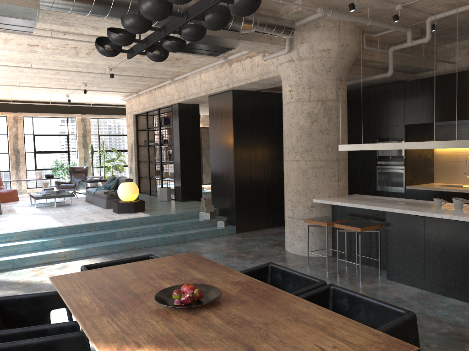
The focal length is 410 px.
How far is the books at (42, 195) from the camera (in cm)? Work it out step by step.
Edge pixels: (32, 195), (50, 194)
Actual span ≈ 45.7 cm
Span in pixels = √((50 − 32)² + (195 − 194)²) = 18 px
Distance = focal length × actual span ÷ span in pixels = 410 × 45.7 ÷ 18 = 1040.9 cm
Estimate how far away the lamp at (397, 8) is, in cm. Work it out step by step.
Edge pixels: (400, 3), (395, 22)
Actual span ≈ 29.2 cm
Span in pixels = √((400 − 395)² + (22 − 3)²) = 20 px
Distance = focal length × actual span ÷ span in pixels = 410 × 29.2 ÷ 20 = 598.6 cm
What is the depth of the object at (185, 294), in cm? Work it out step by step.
Edge pixels: (172, 294), (193, 294)
Actual span ≈ 13.9 cm
Span in pixels = 193 − 172 = 21 px
Distance = focal length × actual span ÷ span in pixels = 410 × 13.9 ÷ 21 = 271.4 cm
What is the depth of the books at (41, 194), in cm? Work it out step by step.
Edge pixels: (32, 195), (50, 194)
Actual span ≈ 45.7 cm
Span in pixels = √((50 − 32)² + (195 − 194)²) = 18 px
Distance = focal length × actual span ÷ span in pixels = 410 × 45.7 ÷ 18 = 1040.9 cm
